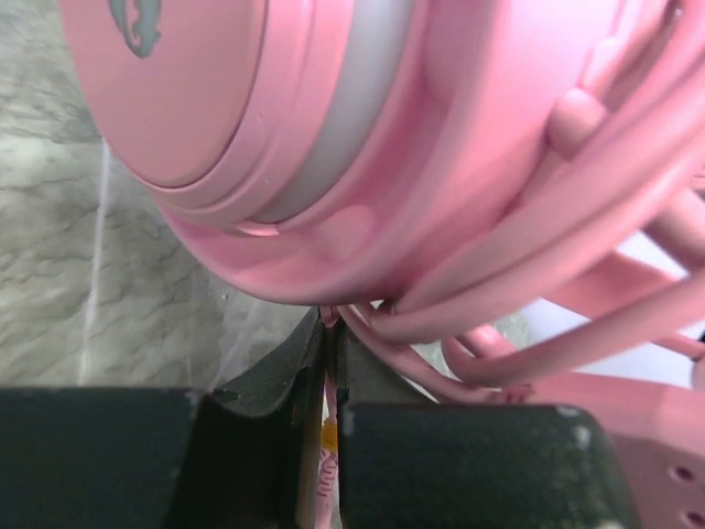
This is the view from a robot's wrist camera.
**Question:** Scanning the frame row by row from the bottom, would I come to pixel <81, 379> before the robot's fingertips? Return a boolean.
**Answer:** True

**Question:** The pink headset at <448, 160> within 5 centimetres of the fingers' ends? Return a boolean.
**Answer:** False

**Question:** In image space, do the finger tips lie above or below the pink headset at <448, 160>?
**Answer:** Below

